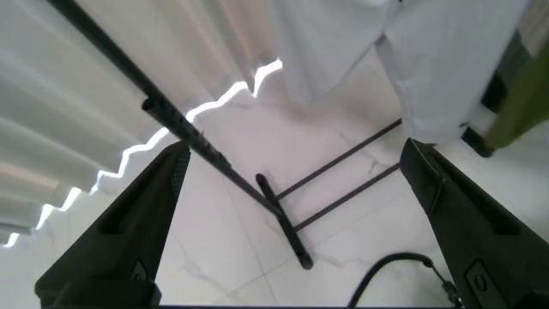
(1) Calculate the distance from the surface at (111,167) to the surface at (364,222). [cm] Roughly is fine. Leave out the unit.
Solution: 119
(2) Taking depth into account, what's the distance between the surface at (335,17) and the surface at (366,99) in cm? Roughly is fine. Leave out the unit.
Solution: 73
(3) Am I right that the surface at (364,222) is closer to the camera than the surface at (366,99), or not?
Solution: yes
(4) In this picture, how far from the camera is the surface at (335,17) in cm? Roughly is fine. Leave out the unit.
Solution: 51
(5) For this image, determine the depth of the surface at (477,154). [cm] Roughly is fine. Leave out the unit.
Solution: 97
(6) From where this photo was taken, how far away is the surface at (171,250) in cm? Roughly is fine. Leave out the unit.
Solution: 112
